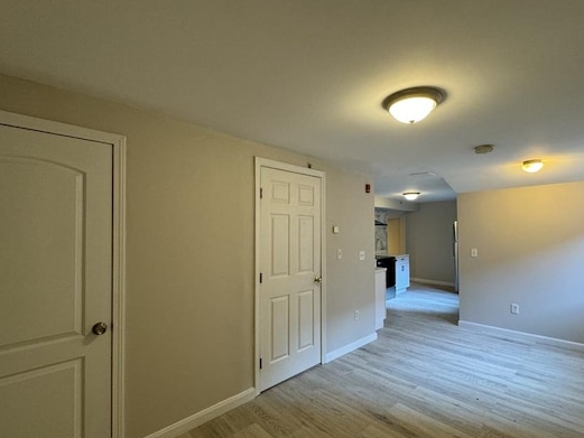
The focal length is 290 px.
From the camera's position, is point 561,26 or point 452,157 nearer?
point 561,26

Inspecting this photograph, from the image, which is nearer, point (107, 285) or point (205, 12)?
point (205, 12)

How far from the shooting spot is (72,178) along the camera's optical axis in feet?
5.84

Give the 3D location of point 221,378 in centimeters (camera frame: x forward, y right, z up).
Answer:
(238, -57, -131)

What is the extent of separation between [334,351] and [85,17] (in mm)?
3452

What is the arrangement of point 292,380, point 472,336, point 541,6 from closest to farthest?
point 541,6, point 292,380, point 472,336

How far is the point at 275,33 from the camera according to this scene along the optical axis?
125 centimetres

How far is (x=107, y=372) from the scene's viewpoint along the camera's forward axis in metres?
1.85

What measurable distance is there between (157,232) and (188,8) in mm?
1411

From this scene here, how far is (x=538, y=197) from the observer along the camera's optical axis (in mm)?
3755

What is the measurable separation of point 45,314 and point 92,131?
1081 mm

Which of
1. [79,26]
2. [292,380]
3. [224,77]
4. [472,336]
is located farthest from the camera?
[472,336]

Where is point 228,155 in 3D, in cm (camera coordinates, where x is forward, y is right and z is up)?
(249, -52, 53)

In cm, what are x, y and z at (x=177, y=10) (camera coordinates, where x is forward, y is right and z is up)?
(116, -43, 79)

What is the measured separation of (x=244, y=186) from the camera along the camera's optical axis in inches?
102

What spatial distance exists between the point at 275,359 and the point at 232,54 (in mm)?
2533

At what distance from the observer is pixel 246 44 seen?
1.34 m

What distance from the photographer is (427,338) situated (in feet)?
12.8

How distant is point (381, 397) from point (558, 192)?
11.5 ft

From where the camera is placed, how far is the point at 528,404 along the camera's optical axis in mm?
2309

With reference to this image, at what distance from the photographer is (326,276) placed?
10.8 feet

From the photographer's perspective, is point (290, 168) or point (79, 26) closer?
point (79, 26)

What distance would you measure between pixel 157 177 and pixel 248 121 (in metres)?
0.77
